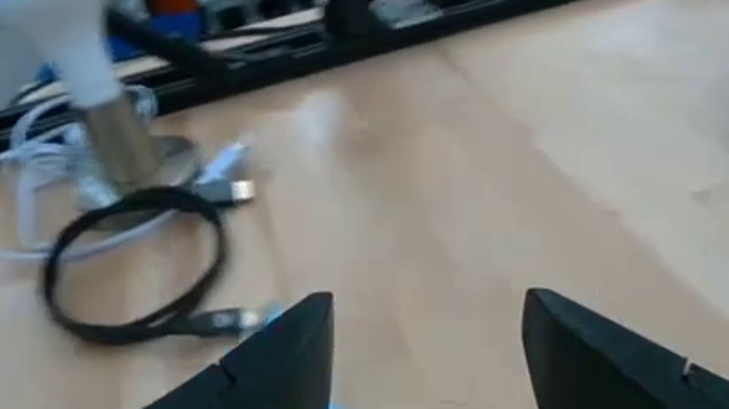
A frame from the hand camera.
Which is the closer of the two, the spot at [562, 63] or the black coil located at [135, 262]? The black coil located at [135, 262].
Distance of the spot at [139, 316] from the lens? 33.3 cm.
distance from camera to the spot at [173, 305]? 32.3 cm.
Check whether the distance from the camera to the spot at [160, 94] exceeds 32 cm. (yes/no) Yes.
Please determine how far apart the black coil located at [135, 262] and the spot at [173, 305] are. 6.8 cm.
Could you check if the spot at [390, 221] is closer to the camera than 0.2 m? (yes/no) No.
